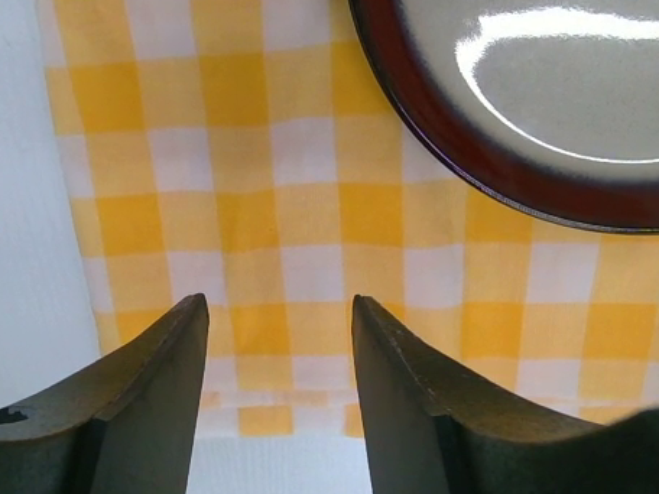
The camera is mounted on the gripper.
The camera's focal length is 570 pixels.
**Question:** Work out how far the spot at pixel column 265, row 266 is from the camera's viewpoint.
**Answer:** 22.9 centimeters

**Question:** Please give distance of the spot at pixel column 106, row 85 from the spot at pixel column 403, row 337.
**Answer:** 15.2 centimeters

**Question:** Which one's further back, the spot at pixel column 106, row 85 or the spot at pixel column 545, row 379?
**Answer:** the spot at pixel column 545, row 379

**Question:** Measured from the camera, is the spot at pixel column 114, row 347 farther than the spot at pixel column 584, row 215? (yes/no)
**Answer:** yes

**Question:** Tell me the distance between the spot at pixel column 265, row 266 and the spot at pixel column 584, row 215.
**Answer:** 11.8 centimeters

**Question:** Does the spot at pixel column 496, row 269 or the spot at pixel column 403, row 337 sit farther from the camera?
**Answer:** the spot at pixel column 496, row 269

